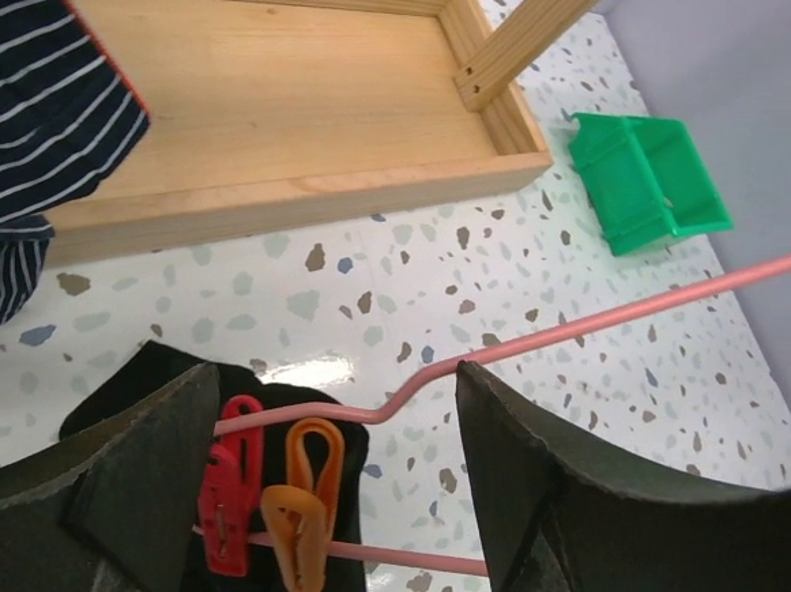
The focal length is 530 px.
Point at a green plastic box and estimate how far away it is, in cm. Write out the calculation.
Position in the image: (639, 166)
Endpoints: (619, 117), (673, 241)
Span in pixels = sqrt((673 - 619)**2 + (241 - 117)**2) = 135 px
Physical span ~ 14.3 cm
Depth = focal length * physical span / span in pixels = 530 * 14.3 / 135 = 56.1 cm
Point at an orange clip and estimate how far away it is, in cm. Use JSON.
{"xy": [294, 527], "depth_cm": 15.2}
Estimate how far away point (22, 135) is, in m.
0.134
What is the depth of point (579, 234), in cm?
58.8
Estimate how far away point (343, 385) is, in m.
0.398
